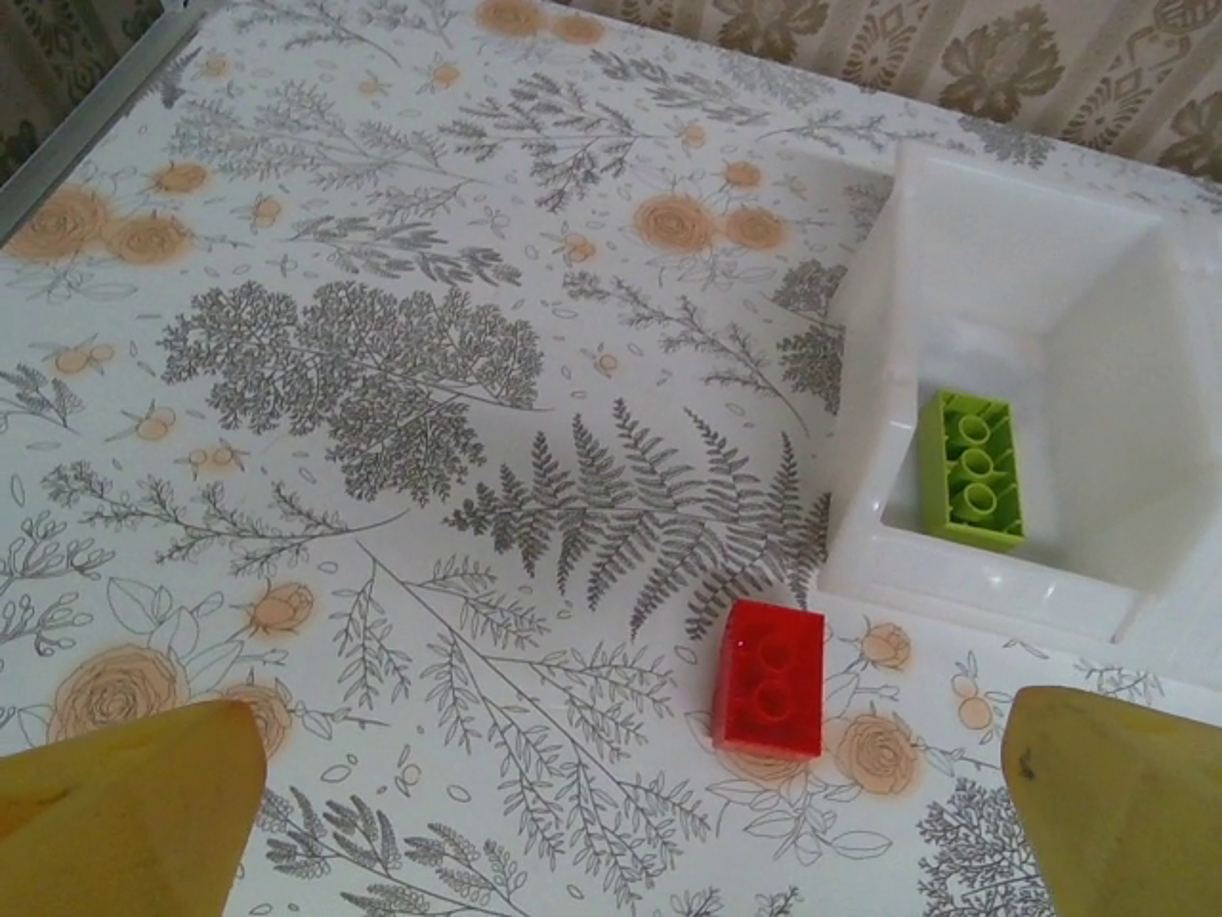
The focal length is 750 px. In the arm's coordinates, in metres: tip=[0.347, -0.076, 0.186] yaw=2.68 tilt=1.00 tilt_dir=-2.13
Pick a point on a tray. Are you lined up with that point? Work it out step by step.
Tray: pixel (993, 583)
Going straight down, the gripper lands at: (547, 834)
Offset right in the image ≈ 0.146 m
Offset up in the image ≈ 0.074 m
Image right, in the arm's axes = (cos(yaw), sin(yaw)) = (cos(2.68), sin(2.68)) = (-0.895, 0.445)
Image up, in the arm's axes = (-sin(yaw), cos(yaw)) = (-0.445, -0.895)
Move = offset right * image right + offset up * image up = 0.146 * (-0.895, 0.445) + 0.074 * (-0.445, -0.895) = (-0.164, -0.001) m
Goal = tip + move = (0.347, -0.076) + (-0.164, -0.001) = (0.183, -0.077) m
Length of the move = sqrt((-0.164)^2 + (-0.001)^2) = 0.164 m
Lined up (within 0.02 m)? 0.164 >= 0.02, so no
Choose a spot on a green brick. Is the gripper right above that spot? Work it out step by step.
Green brick: pixel (974, 469)
Going straight down, the gripper lands at: (547, 834)
Offset right in the image ≈ 0.167 m
Offset up in the image ≈ 0.133 m
Image right, in the arm's axes = (cos(yaw), sin(yaw)) = (cos(2.68), sin(2.68)) = (-0.895, 0.445)
Image up, in the arm's axes = (-sin(yaw), cos(yaw)) = (-0.445, -0.895)
Move = offset right * image right + offset up * image up = 0.167 * (-0.895, 0.445) + 0.133 * (-0.445, -0.895) = (-0.209, -0.045) m
Goal = tip + move = (0.347, -0.076) + (-0.209, -0.045) = (0.138, -0.121) m
Length of the move = sqrt((-0.209)^2 + (-0.045)^2) = 0.214 m
Lined up (within 0.02 m)? 0.214 >= 0.02, so no
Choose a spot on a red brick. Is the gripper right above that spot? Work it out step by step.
Red brick: pixel (770, 679)
Going straight down, the gripper lands at: (547, 834)
Offset right in the image ≈ 0.071 m
Offset up in the image ≈ 0.045 m
Image right, in the arm's axes = (cos(yaw), sin(yaw)) = (cos(2.68), sin(2.68)) = (-0.895, 0.445)
Image up, in the arm's axes = (-sin(yaw), cos(yaw)) = (-0.445, -0.895)
Move = offset right * image right + offset up * image up = 0.071 * (-0.895, 0.445) + 0.045 * (-0.445, -0.895) = (-0.084, -0.009) m
Goal = tip + move = (0.347, -0.076) + (-0.084, -0.009) = (0.263, -0.085) m
Length of the move = sqrt((-0.084)^2 + (-0.009)^2) = 0.084 m
Lined up (within 0.02 m)? 0.084 >= 0.02, so no
